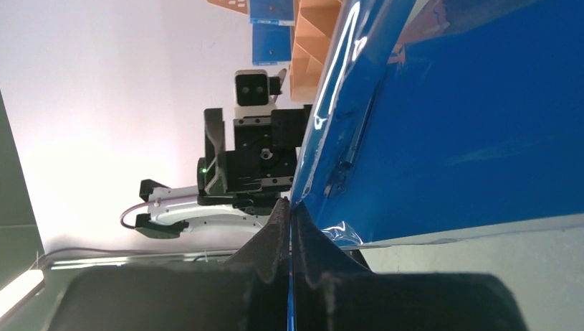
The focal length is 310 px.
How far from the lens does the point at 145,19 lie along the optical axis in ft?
2.976

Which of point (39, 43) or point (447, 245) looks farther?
point (39, 43)

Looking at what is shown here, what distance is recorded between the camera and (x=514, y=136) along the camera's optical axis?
0.170m

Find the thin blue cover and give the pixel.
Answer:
(476,125)

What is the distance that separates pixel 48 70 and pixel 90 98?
0.446ft

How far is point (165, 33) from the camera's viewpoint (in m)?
0.922

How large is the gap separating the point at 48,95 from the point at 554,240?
1211 mm

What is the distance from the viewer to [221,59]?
3.130 ft

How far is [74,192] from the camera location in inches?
40.66

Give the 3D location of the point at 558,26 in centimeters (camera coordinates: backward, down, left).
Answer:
(-14.4, -6.6, -12.6)

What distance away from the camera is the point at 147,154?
3.331 feet

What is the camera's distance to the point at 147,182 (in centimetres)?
57.4

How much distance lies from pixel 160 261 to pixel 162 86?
1.947 feet

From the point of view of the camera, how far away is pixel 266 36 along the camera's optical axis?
0.634 meters

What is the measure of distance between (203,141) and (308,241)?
97.8 cm

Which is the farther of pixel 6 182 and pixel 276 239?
pixel 6 182

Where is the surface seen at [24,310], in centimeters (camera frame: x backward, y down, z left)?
(-93.9, 44.2, 81.8)

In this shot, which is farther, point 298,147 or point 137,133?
point 137,133
